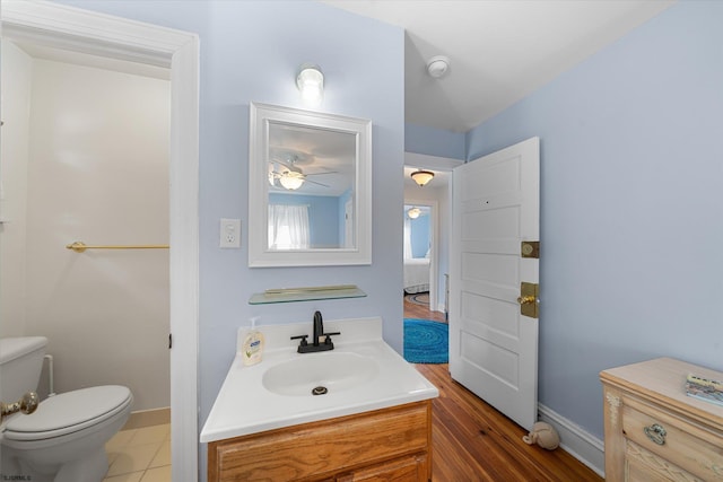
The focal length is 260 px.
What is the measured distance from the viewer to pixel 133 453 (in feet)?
5.23

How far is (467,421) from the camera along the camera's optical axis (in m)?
1.86

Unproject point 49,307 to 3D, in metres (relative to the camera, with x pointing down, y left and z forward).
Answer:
(0.42, 1.97, 1.65)

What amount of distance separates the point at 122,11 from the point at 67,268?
1.60m

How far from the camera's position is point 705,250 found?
1.09 metres

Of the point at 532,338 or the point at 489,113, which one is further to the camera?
the point at 489,113

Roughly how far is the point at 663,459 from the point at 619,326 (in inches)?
24.8

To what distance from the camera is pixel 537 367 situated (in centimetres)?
170

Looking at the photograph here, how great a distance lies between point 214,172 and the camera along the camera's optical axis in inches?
41.9

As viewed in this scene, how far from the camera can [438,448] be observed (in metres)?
1.61

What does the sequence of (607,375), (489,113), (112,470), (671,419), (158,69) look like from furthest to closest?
1. (489,113)
2. (158,69)
3. (112,470)
4. (607,375)
5. (671,419)

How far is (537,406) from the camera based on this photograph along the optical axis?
1.73 metres

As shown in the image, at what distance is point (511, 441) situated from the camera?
165cm

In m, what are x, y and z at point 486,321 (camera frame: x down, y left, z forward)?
(0.64, -0.99, 2.08)

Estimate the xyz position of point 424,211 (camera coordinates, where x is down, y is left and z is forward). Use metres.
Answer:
(-0.86, -1.83, 7.62)

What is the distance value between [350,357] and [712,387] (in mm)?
1243

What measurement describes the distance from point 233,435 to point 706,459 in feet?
4.65

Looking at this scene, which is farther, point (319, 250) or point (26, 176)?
point (26, 176)

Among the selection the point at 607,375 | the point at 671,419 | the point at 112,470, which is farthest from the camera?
the point at 112,470

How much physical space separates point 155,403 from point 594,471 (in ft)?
9.12

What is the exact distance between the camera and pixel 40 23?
2.99 feet

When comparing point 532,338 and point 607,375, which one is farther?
point 532,338

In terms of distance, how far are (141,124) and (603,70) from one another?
2.91 meters
